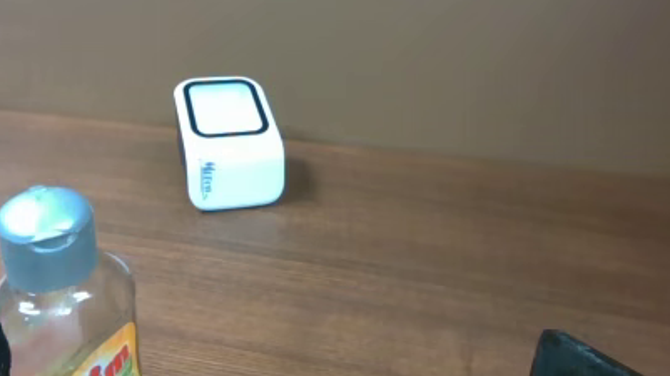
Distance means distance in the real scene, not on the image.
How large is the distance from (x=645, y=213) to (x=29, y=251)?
0.562 meters

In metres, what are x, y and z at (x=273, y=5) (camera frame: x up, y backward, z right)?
(0.196, -0.568, -0.067)

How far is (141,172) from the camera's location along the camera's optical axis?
539mm

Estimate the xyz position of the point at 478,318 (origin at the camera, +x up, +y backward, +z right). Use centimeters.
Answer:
(-9.1, -40.0, 9.9)

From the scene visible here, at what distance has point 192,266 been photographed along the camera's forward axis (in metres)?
0.415

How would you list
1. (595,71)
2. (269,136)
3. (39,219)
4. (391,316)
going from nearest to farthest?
(39,219) → (391,316) → (269,136) → (595,71)

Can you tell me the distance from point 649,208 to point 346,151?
0.305 metres

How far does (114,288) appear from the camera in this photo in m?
0.195

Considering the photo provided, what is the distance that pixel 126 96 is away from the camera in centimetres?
63.2

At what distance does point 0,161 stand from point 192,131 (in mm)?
231

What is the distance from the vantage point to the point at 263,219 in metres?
0.486

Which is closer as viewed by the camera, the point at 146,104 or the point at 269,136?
the point at 269,136

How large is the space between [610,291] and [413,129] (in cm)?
26.4

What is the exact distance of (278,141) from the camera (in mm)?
493

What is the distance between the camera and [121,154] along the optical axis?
1.865 feet

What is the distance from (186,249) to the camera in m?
0.433

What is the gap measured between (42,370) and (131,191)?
1.122 feet

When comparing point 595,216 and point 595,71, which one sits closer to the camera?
point 595,216

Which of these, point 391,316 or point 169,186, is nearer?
point 391,316

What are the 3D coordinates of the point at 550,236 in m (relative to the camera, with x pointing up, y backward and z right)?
(-0.042, -0.508, 0.188)

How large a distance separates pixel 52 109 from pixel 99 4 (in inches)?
6.29

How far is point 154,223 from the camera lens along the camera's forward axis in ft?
1.517

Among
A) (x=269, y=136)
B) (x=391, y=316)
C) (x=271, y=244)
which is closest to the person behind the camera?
(x=391, y=316)
